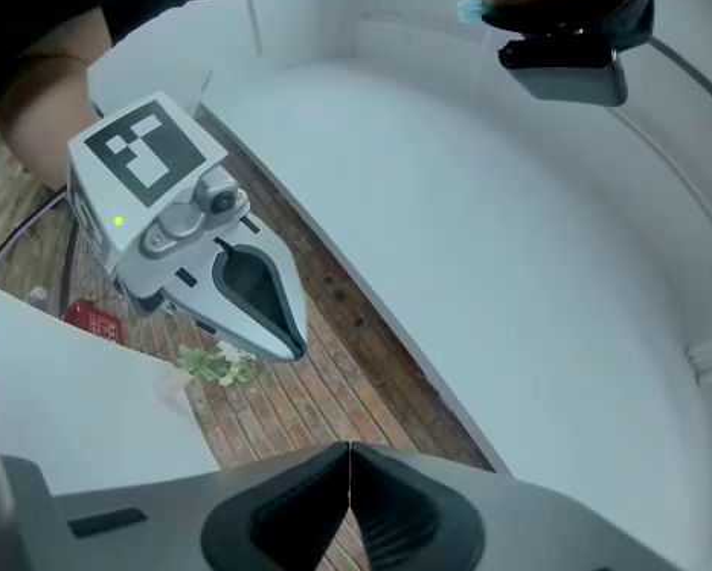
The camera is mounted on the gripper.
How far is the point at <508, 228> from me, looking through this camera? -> About 0.768 m
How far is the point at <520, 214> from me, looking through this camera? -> About 0.815 m
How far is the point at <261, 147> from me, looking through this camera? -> About 1.040 m
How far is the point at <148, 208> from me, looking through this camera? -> About 0.092 m
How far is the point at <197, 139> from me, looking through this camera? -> About 0.115 m
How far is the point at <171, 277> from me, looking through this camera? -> About 0.116 m
